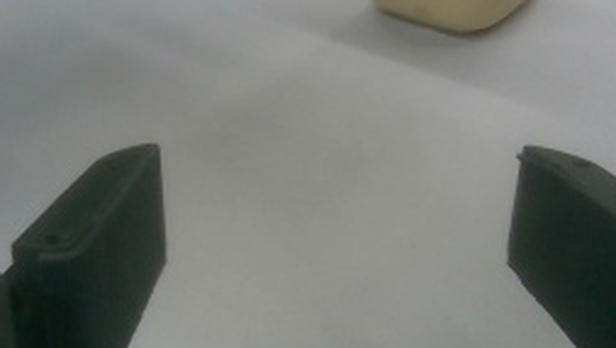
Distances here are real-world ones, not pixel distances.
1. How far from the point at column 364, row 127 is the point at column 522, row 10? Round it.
13 centimeters
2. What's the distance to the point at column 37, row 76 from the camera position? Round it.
31 centimeters
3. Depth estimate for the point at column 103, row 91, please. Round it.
29 centimeters
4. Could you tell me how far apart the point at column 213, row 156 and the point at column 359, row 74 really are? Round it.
9 centimeters
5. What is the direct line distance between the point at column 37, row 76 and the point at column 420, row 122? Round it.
23 centimeters
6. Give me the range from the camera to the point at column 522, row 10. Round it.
29 centimeters
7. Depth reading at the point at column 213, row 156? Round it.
24 centimeters
